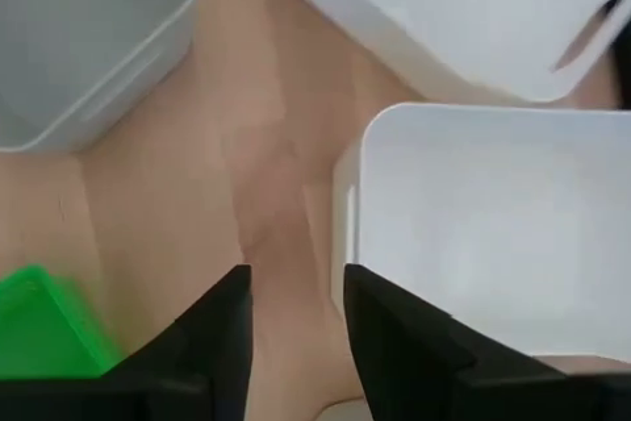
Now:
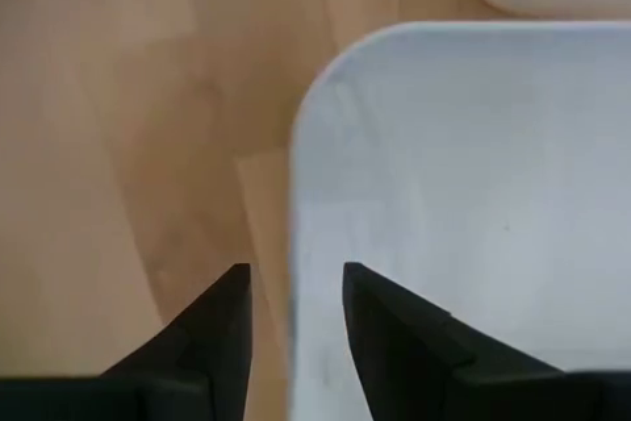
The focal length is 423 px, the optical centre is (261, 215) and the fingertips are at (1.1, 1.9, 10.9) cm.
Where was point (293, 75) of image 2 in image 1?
[334, 143]
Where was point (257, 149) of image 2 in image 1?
[314, 182]
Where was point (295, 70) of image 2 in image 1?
[335, 141]
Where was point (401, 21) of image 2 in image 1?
[400, 102]
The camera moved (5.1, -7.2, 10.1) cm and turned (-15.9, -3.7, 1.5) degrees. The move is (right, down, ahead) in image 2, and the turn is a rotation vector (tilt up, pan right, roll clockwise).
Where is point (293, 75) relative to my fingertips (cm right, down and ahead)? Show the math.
Match in image 1: (334, 143)
Lens distortion: small
Without the rotation = (334, 143) rotated by (15.9, 3.7, -1.5) degrees = (367, 8)
Disparity in x = 367 − 293 = 74 px
Pixels from centre = 367 − 261 = 106 px
Depth = (focal length × move right − pixels from centre × move ahead) ÷ disparity = (423 × 5.1 − 106 × 10.1) ÷ 74 = (2157.3 − 1070.6) ÷ 74 = 1086.7 ÷ 74 = 14.7 cm
Right of the camera = (x − centre x) × depth ÷ focal length = (293 − 261) × 14.7 ÷ 423 = 1.1 cm
Down from the camera = (y − centre y) × depth ÷ focal length = (75 − 215) × 14.7 ÷ 423 = -4.9 cm
Offset = (right, down, depth) − fingertips = (1.1, -4.9, 14.7) − (1.1, 1.9, 10.9) = (0.0, -6.8, 3.8) cm
Between the fingers? no
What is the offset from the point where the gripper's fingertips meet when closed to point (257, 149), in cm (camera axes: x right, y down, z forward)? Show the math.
Match in image 1: (314, 182)
Lens distortion: small
Without the rotation = (314, 182) rotated by (15.9, 3.7, -1.5) degrees = (344, 55)
Disparity in y = 55 − 149 = -94 px
Pixels from centre = 55 − 215 = -160 px
Depth = (focal length × move down − pixels from centre × move ahead) ÷ disparity = (423 × (-7.2) − (-160) × 10.1) ÷ (-94) = (-3045.6 − (-1616)) ÷ (-94) = -1429.6 ÷ (-94) = 15.2 cm
Right of the camera = (x − centre x) × depth ÷ focal length = (257 − 261) × 15.2 ÷ 423 = -0.1 cm
Down from the camera = (y − centre y) × depth ÷ focal length = (149 − 215) × 15.2 ÷ 423 = -2.4 cm
Offset = (right, down, depth) − fingertips = (-0.1, -2.4, 15.2) − (1.1, 1.9, 10.9) = (-1.2, -4.3, 4.3) cm
Between the fingers? no
